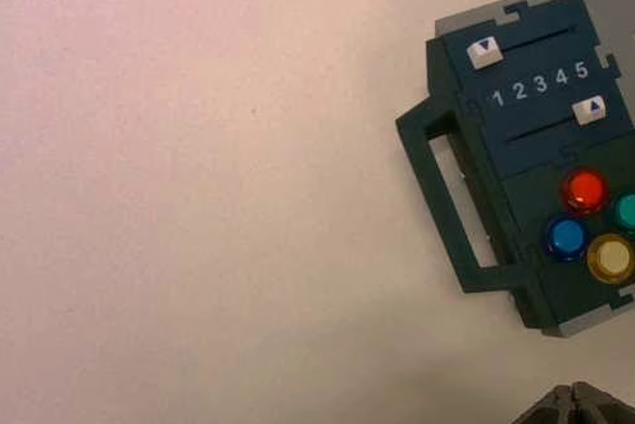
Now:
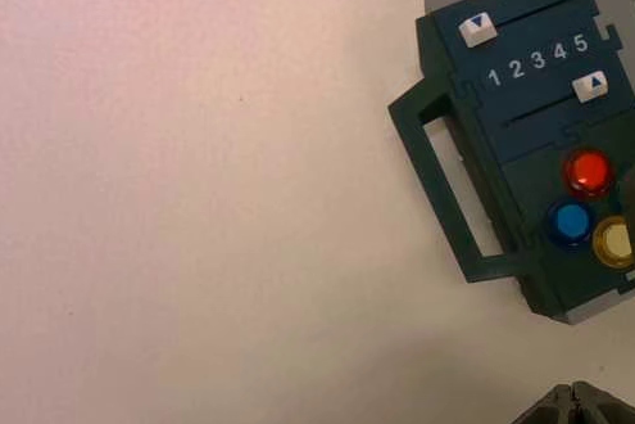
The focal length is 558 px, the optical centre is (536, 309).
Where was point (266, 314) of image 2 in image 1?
[264, 319]
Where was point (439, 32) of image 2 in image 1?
[447, 53]
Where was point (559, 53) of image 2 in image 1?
[561, 78]
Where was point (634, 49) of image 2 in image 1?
[632, 78]
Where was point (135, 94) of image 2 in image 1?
[151, 102]
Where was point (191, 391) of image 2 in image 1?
[184, 393]
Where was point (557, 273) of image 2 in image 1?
[552, 286]
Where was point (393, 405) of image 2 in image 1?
[384, 415]
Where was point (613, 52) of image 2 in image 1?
[612, 79]
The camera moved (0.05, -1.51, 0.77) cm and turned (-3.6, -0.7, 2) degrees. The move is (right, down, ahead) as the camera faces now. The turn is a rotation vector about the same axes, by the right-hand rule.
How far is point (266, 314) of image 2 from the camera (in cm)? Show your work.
Match in image 1: (264, 319)
Lens distortion: small
Corrected for the turn = (264, 319) rotated by (3.6, 0.7, -2) degrees = (272, 293)
Parallax in y = 293 - 314 = -21 px
Pixels from centre = 293 - 309 = -16 px
Depth = (focal length * move down - pixels from centre * move ahead) / parallax = (558 * (-1.51) - (-16) * 0.77) / (-21) = (-842.58 - (-12.32)) / (-21) = -830.26 / (-21) = 39.5 cm
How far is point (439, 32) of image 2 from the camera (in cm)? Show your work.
Match in image 1: (447, 53)
Lens distortion: small
Corrected for the turn = (447, 53) rotated by (3.6, 0.7, -2) degrees = (442, 13)
Parallax in y = 13 - 32 = -19 px
Pixels from centre = 13 - 309 = -296 px
Depth = (focal length * move down - pixels from centre * move ahead) / parallax = (558 * (-1.51) - (-296) * 0.77) / (-19) = (-842.58 - (-227.92)) / (-19) = -614.66 / (-19) = 32.4 cm
